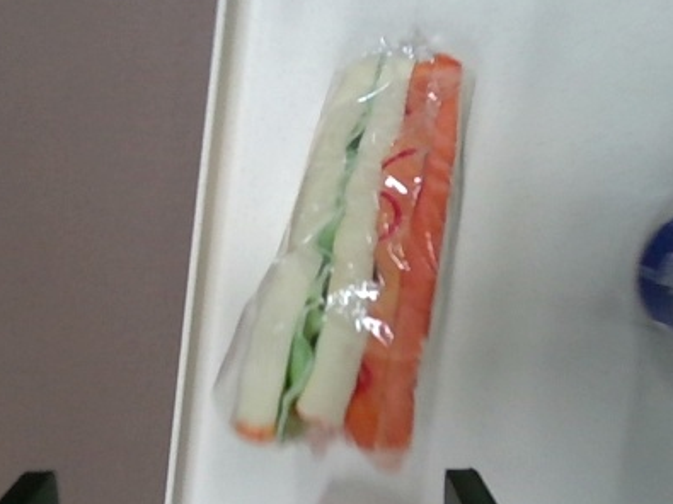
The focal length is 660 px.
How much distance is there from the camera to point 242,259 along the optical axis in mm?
267

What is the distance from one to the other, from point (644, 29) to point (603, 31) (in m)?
0.013

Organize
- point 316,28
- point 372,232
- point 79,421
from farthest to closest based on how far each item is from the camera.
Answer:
1. point 79,421
2. point 316,28
3. point 372,232

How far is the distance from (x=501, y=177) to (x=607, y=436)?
0.362ft

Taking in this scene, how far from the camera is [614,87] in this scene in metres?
0.237

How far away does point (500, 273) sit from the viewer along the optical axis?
255 millimetres

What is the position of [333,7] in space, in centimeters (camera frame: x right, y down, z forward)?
(-0.2, -9.1, 24.3)

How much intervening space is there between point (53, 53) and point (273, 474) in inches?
7.90

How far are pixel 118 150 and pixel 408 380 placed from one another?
0.149 meters

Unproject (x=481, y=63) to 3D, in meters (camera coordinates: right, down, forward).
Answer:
(0.052, -0.068, 0.241)

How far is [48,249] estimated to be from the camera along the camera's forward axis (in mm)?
280

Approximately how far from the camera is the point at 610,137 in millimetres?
241

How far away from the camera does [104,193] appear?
27.1 centimetres

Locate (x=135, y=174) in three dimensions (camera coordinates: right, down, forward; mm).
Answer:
(-84, -32, 268)

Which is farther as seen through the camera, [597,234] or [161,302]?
[161,302]

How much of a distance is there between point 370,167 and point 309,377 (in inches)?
2.93

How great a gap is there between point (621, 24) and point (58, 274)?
0.243 meters

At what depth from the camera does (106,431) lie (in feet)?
0.966

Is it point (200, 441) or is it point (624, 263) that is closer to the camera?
point (624, 263)

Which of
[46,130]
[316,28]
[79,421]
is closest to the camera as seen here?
[316,28]

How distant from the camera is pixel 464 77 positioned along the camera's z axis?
0.796 feet

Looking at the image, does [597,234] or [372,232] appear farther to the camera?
[597,234]

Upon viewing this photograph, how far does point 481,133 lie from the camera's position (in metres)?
0.246
